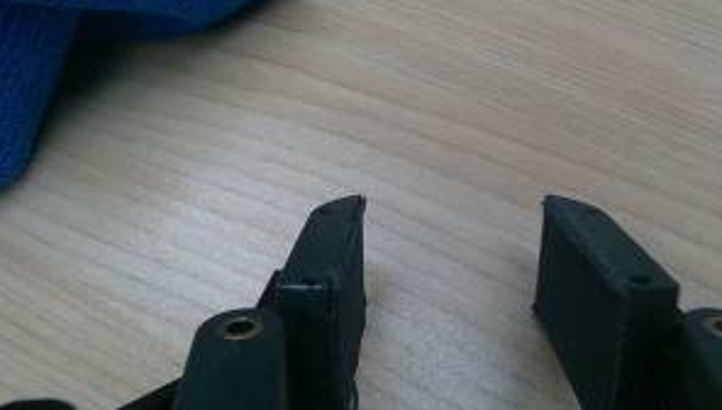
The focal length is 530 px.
Is pixel <442, 335> or is pixel <71, 218> the farther one from the camera? pixel <71, 218>
How far from the camera would you say pixel <67, 157> is? Give it in inches. Leave out the unit. 5.5
what is distance between pixel <71, 218> and pixel <281, 25>
Give it in inches. Leave out the unit. 3.0
